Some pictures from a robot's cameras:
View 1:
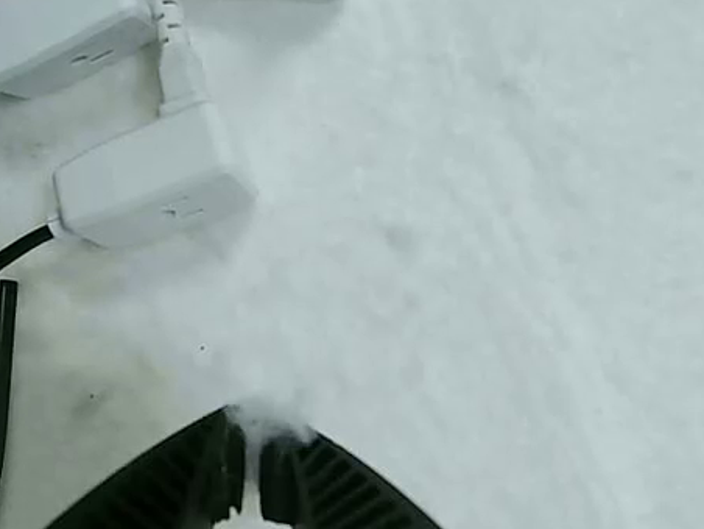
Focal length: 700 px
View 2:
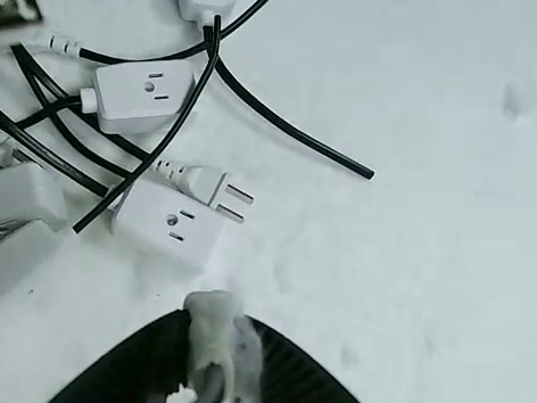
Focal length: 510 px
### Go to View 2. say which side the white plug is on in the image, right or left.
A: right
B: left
B

